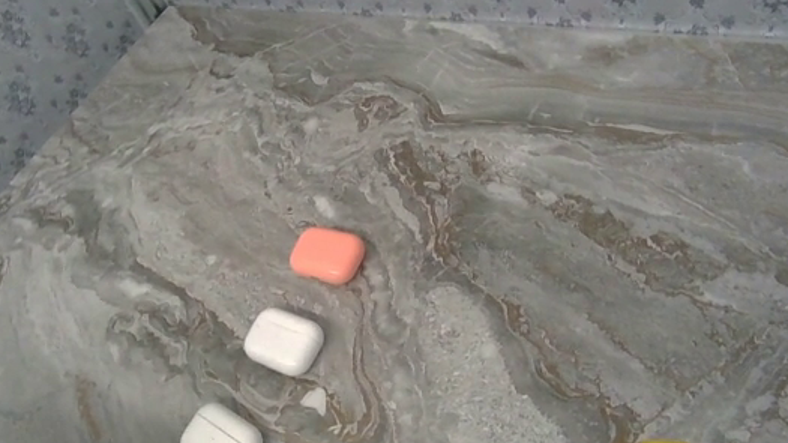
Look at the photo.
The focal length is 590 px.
[INFO] the small white case seen at (285, 341) width estimate: 6 centimeters
[INFO] the small white case seen at (285, 341) distance to camera: 44 centimeters
